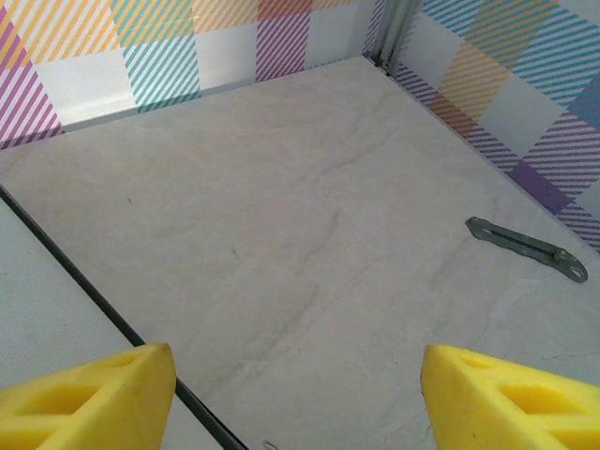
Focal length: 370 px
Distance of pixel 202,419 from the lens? Around 0.278 meters
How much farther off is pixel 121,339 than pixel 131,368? Around 0.228 meters
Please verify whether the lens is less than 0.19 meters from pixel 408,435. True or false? False
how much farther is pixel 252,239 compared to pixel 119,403 Around 0.310 meters
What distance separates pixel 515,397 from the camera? Around 0.070 meters
